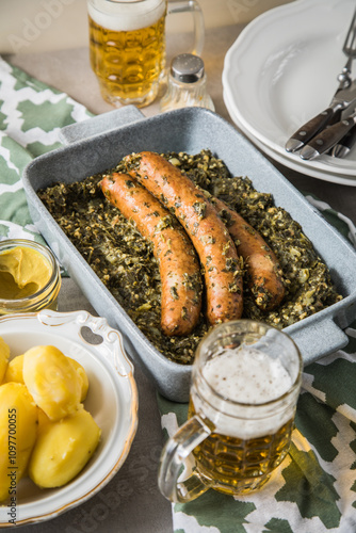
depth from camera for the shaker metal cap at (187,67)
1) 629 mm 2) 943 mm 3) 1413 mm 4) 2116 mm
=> 2)
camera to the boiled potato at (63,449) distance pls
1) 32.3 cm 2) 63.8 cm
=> 2)
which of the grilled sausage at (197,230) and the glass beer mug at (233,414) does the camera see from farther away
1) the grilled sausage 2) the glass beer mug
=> 1)
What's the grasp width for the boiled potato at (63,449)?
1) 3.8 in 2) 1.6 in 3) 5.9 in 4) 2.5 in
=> 2)
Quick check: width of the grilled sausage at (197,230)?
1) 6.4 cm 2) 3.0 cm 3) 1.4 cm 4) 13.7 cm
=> 2)
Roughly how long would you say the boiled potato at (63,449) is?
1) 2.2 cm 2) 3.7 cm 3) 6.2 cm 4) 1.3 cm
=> 3)
